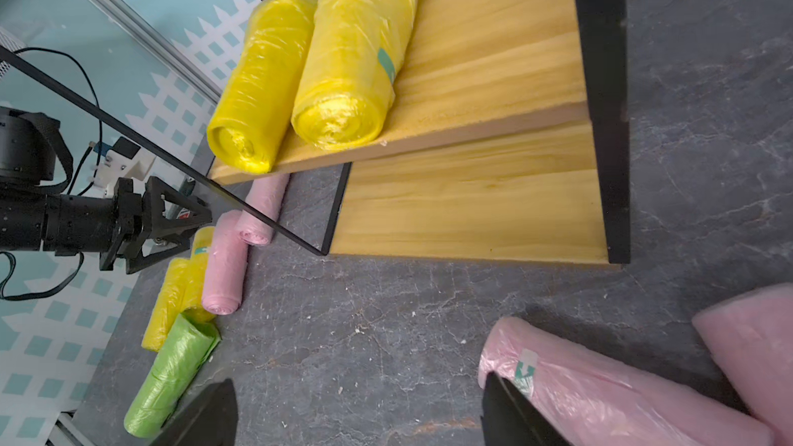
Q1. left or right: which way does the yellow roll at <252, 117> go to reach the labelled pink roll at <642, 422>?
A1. Right

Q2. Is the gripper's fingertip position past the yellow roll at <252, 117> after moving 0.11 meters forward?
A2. No

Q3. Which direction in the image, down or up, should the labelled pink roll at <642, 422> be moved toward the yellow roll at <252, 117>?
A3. Up

